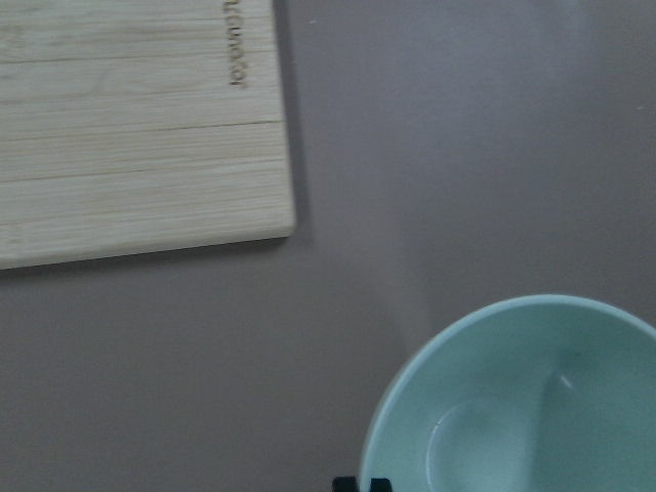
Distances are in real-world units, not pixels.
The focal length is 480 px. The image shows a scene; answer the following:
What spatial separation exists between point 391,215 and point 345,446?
0.434ft

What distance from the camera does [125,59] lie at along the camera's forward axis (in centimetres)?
26.4

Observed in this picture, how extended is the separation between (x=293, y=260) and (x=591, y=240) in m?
0.192

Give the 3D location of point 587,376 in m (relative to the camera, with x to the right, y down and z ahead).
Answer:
(0.109, 0.054, 0.201)

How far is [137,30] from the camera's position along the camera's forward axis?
26.8cm

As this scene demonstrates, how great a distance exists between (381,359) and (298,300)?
0.057 m

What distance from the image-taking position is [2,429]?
23.0cm

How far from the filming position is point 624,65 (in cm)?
33.7

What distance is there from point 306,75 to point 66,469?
9.91 inches

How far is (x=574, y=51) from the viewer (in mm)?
332

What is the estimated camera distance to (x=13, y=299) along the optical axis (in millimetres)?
243

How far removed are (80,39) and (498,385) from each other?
0.280 m

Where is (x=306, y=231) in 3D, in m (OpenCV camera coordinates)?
(-0.012, -0.010, 0.275)

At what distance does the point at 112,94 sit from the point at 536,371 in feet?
0.832

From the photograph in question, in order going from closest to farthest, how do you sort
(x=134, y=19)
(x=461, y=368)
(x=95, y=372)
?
(x=461, y=368), (x=95, y=372), (x=134, y=19)

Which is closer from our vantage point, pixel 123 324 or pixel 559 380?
pixel 559 380

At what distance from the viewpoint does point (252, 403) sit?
252 millimetres

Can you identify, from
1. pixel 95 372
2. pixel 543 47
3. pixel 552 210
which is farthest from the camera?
pixel 543 47

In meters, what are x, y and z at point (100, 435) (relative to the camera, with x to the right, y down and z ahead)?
(-0.113, 0.093, 0.237)

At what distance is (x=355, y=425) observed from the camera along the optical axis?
0.847 feet

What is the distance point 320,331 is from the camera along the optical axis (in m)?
0.265

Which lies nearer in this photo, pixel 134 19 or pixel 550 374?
pixel 550 374

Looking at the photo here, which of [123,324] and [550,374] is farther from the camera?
[123,324]
